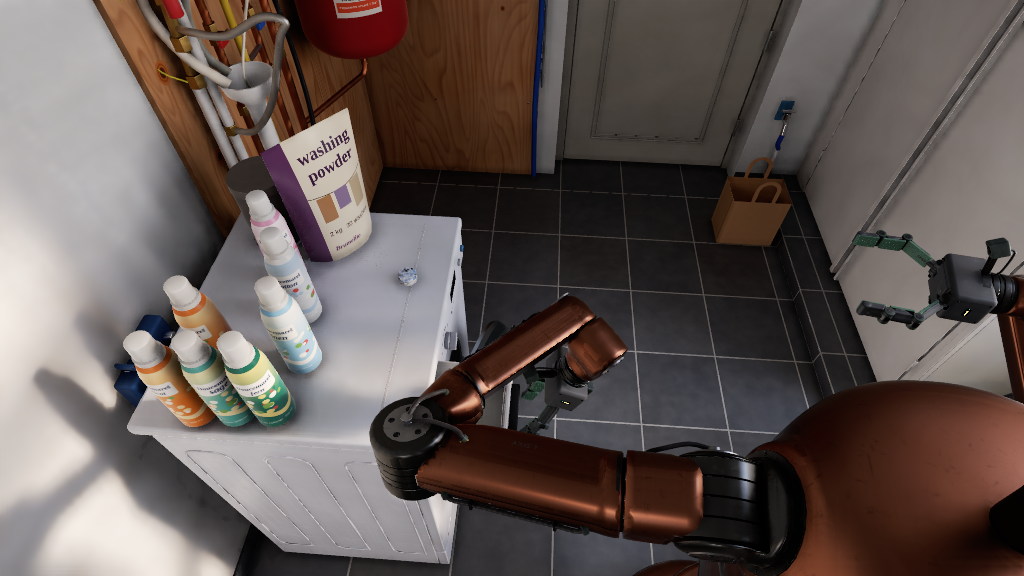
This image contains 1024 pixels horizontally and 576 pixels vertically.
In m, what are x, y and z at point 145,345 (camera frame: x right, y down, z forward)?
(-0.560, 0.088, 0.866)

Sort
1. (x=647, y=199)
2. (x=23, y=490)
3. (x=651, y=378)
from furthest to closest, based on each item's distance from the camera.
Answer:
(x=647, y=199), (x=651, y=378), (x=23, y=490)

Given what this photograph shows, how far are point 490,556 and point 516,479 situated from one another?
1.202m

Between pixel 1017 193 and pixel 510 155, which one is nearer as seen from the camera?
pixel 1017 193

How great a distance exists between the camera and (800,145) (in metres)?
2.591

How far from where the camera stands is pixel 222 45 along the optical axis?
119.3 cm

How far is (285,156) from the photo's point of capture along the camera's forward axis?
1084 mm

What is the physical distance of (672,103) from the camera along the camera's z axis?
2.598 metres

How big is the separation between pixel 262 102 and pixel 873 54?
2.153 m

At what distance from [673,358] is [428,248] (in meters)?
1.207

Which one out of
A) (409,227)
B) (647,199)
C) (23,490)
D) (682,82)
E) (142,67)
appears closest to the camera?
(23,490)

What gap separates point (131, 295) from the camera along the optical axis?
1131mm

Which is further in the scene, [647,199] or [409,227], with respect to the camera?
[647,199]

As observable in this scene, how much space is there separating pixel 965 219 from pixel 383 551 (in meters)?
1.914

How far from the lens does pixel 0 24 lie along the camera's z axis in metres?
0.828

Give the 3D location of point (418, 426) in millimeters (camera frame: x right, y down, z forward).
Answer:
(-117, 174, 710)

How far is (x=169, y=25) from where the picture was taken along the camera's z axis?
111.1 cm

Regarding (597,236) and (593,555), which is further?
(597,236)

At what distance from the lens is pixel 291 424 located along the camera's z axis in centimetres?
104.3

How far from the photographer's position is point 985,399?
63.6 cm

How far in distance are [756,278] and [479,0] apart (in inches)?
62.54

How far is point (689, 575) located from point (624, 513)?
0.793 m

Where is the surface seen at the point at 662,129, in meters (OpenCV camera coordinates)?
(0.720, -0.758, 2.708)
